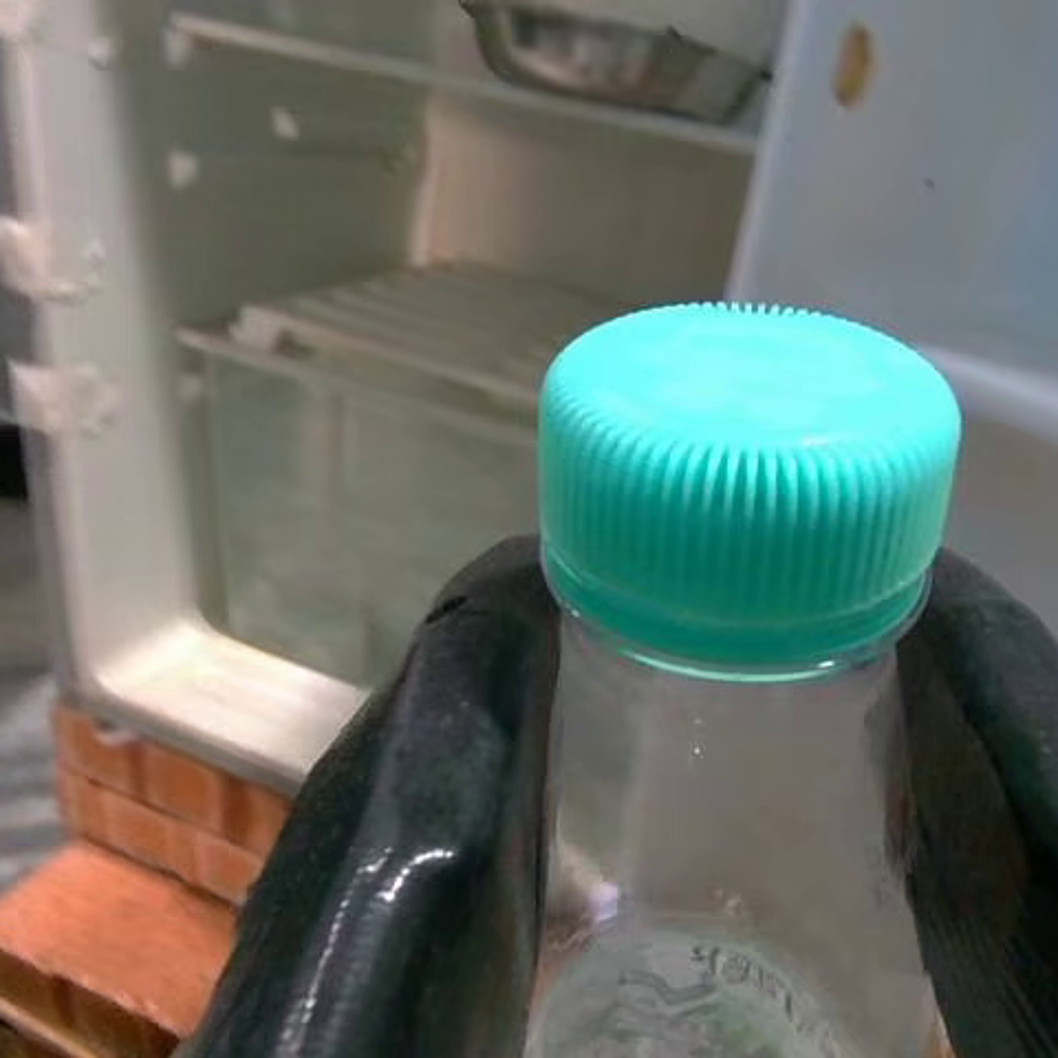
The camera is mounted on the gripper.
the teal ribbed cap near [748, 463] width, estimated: 0.03m
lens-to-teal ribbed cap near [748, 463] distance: 0.06m
